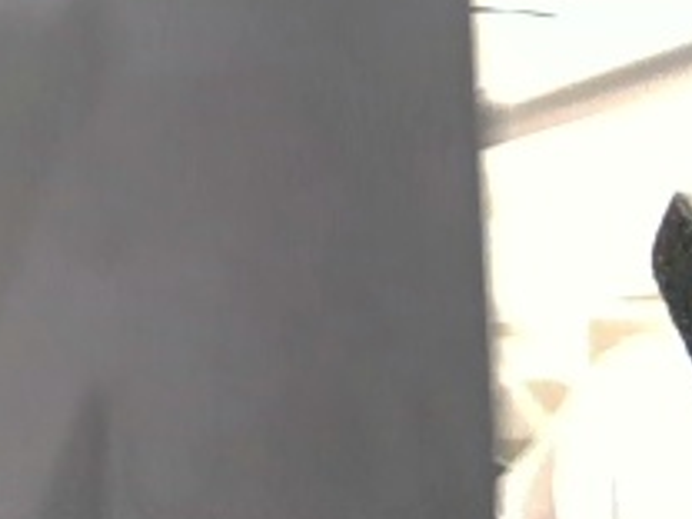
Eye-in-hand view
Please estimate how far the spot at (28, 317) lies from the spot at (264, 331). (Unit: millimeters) 84 mm.
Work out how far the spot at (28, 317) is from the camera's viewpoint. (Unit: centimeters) 33.4 cm.
